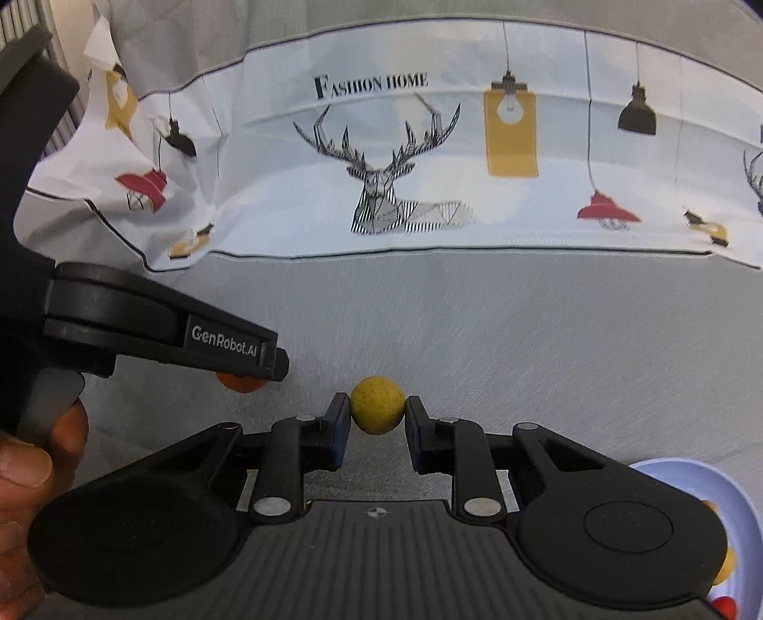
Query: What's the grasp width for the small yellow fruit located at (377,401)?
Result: Approximately 2.2cm.
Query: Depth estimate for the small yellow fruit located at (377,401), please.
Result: Approximately 13.4cm.
